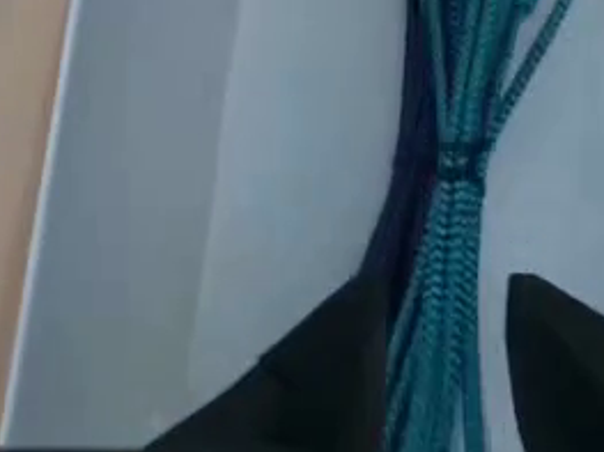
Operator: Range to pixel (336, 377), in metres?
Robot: about 0.073m
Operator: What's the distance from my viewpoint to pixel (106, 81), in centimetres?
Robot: about 15.6cm
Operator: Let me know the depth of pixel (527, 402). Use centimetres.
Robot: about 9.3cm
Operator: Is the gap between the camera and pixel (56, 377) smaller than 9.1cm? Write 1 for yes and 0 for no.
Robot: 0
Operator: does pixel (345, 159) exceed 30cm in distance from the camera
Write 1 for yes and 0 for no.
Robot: 0
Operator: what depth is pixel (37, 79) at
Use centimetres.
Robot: about 21.6cm
